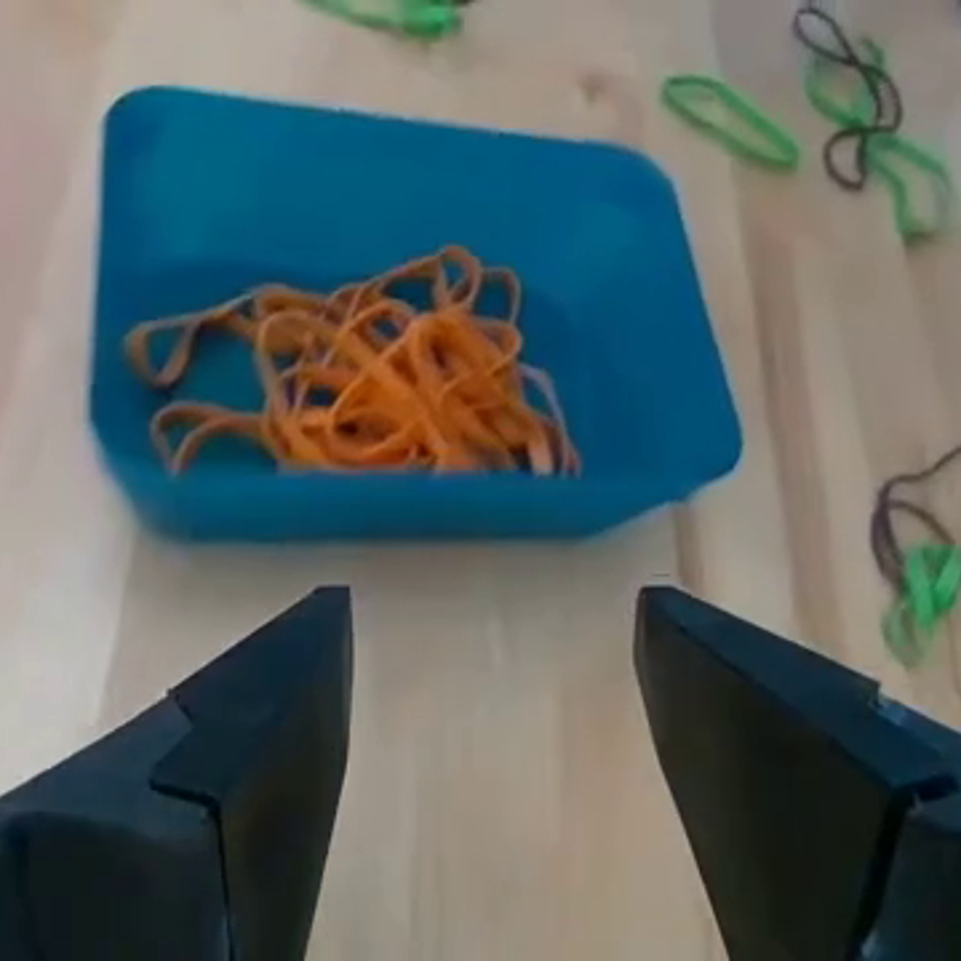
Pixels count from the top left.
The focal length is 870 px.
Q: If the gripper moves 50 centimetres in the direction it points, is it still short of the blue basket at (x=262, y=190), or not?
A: no
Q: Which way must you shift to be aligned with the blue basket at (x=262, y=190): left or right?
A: left
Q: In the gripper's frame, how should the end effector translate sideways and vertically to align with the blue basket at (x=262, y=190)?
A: 6.4 centimetres left, 5.1 centimetres up
